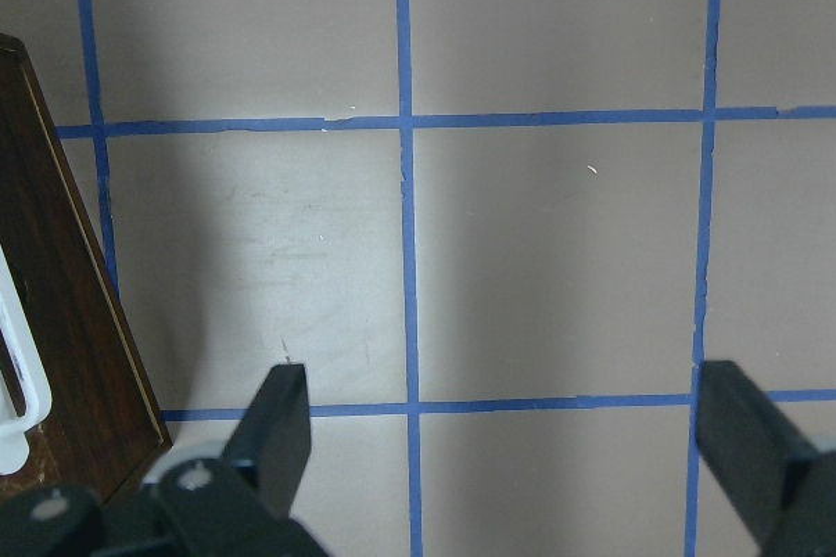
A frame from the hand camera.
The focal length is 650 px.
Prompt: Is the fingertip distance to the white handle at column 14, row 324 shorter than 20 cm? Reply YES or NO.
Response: NO

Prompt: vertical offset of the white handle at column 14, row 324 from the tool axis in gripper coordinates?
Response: 5.6 cm down

